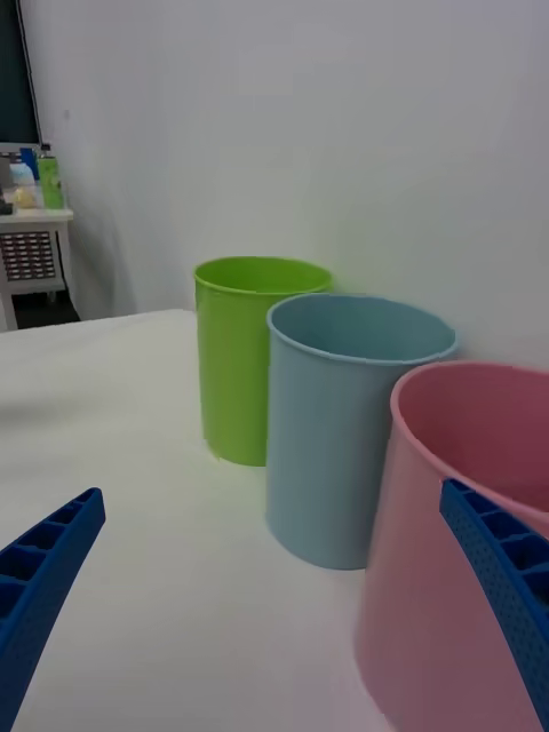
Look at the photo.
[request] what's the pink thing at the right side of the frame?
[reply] It's a round, open-topped bin.
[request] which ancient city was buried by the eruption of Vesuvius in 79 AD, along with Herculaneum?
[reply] Pompeii was buried in that eruption.
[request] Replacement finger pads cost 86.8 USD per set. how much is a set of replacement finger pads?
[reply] 86.8 USD
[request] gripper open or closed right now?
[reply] Open, jaws wide apart
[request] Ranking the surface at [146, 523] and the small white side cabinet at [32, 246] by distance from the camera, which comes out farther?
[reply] small white side cabinet at [32, 246]
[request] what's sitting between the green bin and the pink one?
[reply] A light blue bin sits between them.
